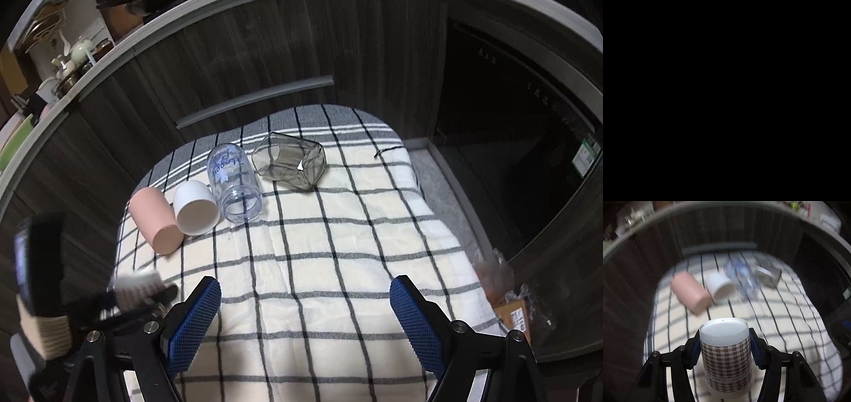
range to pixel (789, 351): 7.1 inches
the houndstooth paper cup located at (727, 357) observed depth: 2.9 inches
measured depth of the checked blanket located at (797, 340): 7.5 inches
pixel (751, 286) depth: 8.9 inches
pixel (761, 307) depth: 9.8 inches
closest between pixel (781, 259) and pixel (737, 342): Pixel (737, 342)
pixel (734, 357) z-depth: 3.0 inches
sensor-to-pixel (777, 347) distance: 7.5 inches
